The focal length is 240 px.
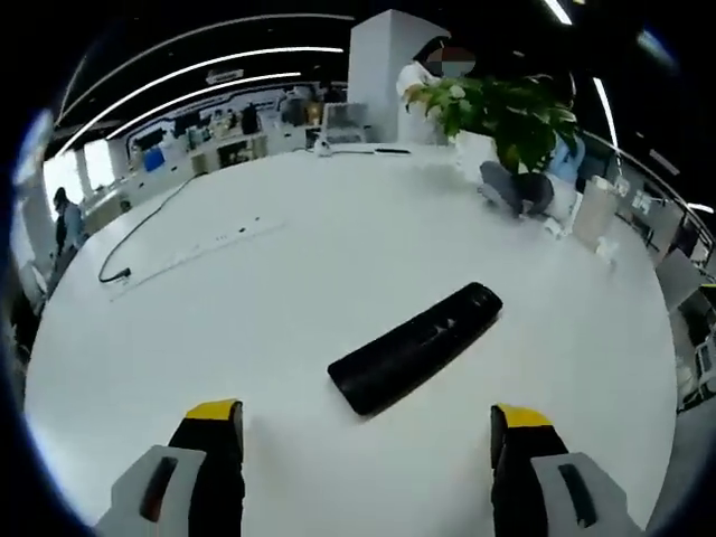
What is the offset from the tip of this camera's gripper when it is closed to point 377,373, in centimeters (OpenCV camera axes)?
(0.7, 0.2, 1.3)

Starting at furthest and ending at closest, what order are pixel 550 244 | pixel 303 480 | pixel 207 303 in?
1. pixel 550 244
2. pixel 207 303
3. pixel 303 480

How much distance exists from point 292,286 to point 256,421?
0.12 meters

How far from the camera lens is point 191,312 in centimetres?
17.6

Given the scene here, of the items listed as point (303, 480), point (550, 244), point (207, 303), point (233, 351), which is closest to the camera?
point (303, 480)

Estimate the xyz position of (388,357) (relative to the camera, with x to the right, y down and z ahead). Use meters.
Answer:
(0.011, 0.044, 0.145)

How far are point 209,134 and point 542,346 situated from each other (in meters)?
3.90

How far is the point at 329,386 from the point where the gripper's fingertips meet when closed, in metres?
0.03

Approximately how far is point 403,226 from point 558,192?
37.2 cm

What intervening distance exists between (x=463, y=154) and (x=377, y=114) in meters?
2.17

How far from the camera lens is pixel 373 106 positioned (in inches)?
79.56

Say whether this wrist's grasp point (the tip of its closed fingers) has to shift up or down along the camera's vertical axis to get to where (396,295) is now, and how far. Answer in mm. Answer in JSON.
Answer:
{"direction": "up", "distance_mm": 43}

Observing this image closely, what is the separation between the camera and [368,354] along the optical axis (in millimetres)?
147

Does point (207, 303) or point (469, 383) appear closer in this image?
point (469, 383)

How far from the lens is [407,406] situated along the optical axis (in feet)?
0.43

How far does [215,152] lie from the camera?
83.19 inches

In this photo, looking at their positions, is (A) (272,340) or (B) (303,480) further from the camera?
(A) (272,340)

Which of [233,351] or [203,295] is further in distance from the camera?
[203,295]

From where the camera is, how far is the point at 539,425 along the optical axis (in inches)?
2.47

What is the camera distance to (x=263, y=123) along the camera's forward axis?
219.1 centimetres

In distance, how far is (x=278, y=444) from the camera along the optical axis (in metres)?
0.11

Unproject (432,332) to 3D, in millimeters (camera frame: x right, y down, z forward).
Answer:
(43, 32, 159)

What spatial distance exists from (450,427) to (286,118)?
3.24 meters

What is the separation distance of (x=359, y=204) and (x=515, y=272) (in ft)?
0.78

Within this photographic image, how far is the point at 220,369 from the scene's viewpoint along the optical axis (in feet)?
0.46

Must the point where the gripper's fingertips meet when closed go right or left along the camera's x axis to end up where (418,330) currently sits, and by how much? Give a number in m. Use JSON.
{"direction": "right", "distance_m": 0.036}

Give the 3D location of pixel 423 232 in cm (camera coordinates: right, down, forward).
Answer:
(6.6, -6.9, 28.8)
